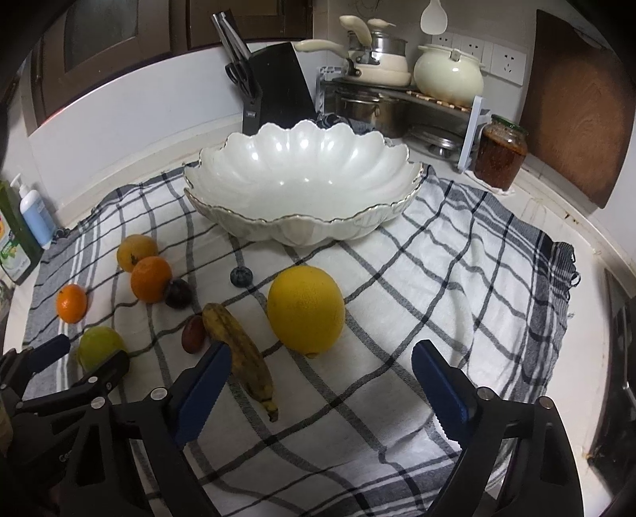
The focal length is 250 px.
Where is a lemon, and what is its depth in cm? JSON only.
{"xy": [305, 304], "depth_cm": 15.2}
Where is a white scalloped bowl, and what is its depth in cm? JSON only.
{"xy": [305, 183], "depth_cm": 33.5}
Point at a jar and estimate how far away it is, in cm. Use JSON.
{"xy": [502, 153], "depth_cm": 32.2}
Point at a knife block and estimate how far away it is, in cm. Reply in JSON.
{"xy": [283, 101], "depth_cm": 41.7}
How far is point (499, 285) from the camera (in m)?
0.220
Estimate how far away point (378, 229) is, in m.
0.270
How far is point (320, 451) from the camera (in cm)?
13.1
